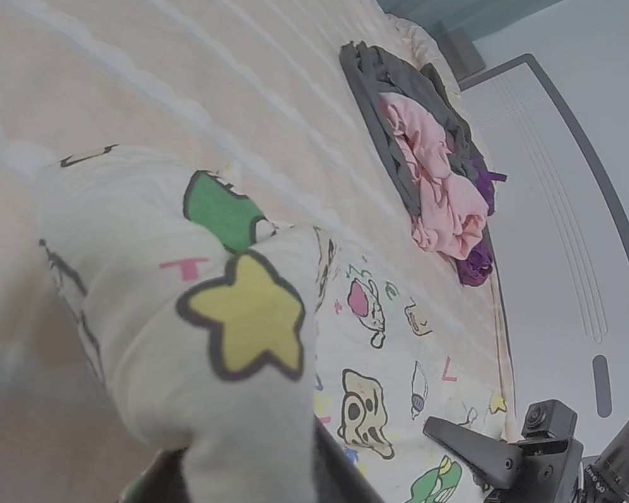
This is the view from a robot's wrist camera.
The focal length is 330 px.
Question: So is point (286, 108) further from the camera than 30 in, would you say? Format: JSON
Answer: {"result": false}

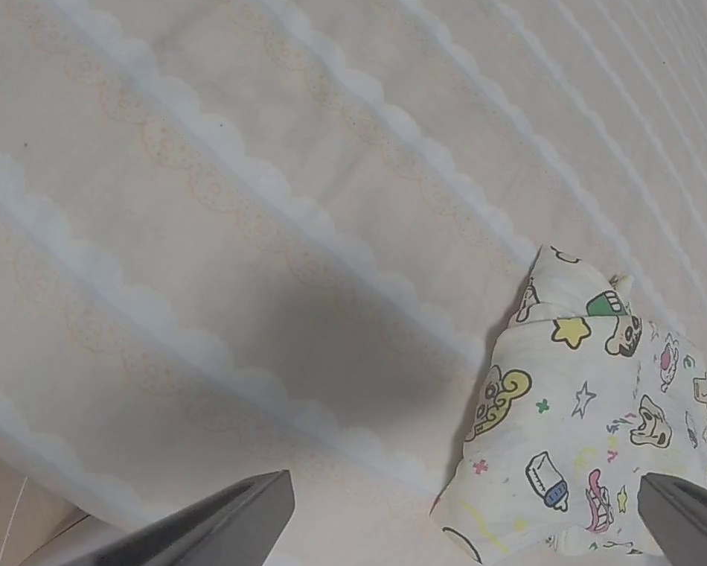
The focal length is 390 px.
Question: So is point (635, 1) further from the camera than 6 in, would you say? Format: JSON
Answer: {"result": true}

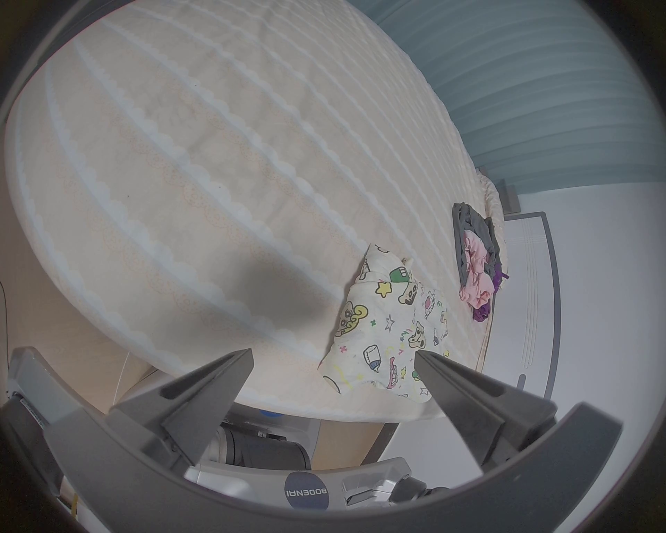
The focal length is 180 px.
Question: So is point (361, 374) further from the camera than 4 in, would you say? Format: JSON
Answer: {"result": true}

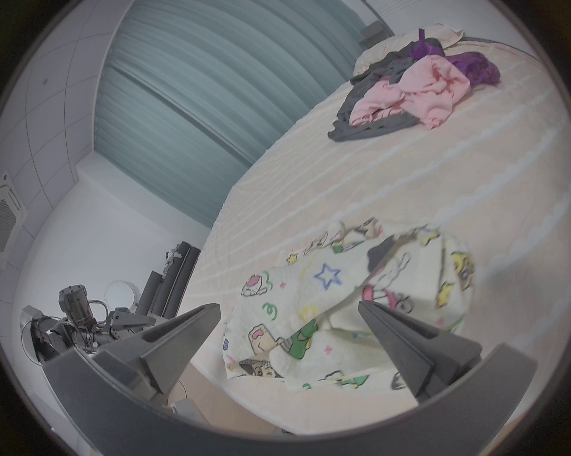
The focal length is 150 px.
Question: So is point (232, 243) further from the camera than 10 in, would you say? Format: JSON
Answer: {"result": true}

